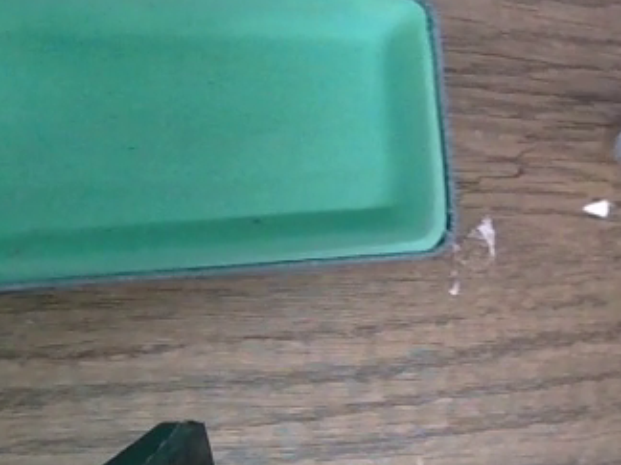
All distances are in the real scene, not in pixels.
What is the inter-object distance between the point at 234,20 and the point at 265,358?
0.269ft

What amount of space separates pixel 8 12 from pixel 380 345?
115 mm

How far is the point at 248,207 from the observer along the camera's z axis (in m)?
0.184

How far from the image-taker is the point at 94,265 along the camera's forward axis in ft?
0.546

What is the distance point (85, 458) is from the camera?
0.176 meters

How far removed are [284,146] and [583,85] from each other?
0.092 meters

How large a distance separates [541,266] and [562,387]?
34 millimetres

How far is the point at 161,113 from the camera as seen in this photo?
0.182 metres

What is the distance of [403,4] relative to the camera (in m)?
0.184

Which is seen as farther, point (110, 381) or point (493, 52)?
point (493, 52)

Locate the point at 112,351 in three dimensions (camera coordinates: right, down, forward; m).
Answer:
(-0.043, 0.026, 0.178)

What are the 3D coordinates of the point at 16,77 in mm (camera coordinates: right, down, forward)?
(-64, -35, 176)

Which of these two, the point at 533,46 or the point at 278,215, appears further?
the point at 533,46

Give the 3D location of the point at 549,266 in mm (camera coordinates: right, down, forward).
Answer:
(67, 10, 204)

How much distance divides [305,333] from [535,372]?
65mm

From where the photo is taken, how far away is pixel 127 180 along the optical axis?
17.9 cm

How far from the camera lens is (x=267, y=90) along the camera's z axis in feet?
0.615

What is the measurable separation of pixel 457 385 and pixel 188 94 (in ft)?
0.327

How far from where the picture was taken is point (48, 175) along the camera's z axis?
0.176m

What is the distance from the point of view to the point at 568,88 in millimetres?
209

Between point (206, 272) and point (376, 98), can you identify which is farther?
point (376, 98)
